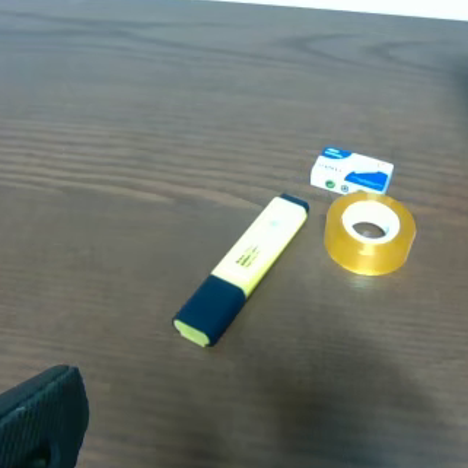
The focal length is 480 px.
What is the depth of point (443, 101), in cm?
43.3
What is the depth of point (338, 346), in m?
0.25
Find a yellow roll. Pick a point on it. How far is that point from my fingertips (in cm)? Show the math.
Where the fingertips would meet: pixel (294, 393), depth ≈ 9.5 cm
Yellow roll: pixel (369, 255), depth ≈ 28.1 cm
Forward = object depth − fingertip depth = 28.1 − 9.5 = 18.6 cm
Right of the fingertips ≈ 4.2 cm
Down from the fingertips ≈ -1.6 cm
Distance = √(forward² + right² + down²) = √(18.6² + 4.2² + (-1.6)²) = 19.1 cm
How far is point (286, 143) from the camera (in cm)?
37.4
